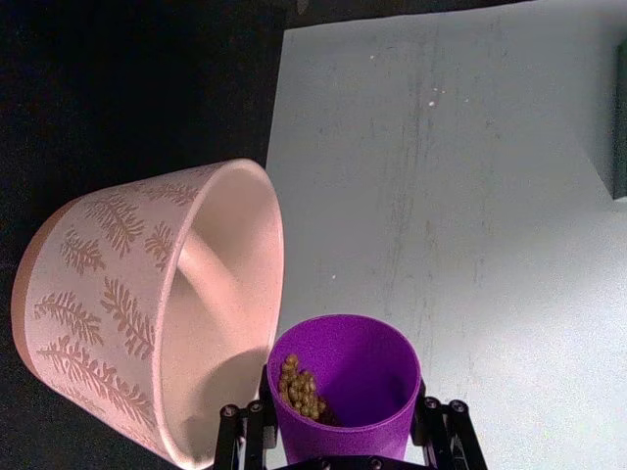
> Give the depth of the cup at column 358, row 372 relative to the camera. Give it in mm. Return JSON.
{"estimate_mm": 157}
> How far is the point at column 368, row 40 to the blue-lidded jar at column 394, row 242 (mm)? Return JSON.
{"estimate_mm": null}
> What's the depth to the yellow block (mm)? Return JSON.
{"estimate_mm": null}
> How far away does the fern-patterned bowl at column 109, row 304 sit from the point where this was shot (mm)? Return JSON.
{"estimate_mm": 126}
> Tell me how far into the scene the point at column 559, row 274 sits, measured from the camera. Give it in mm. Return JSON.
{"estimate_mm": 615}
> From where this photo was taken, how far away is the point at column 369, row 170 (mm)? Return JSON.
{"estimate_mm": 691}
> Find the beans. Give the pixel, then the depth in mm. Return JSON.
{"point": [299, 386], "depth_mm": 150}
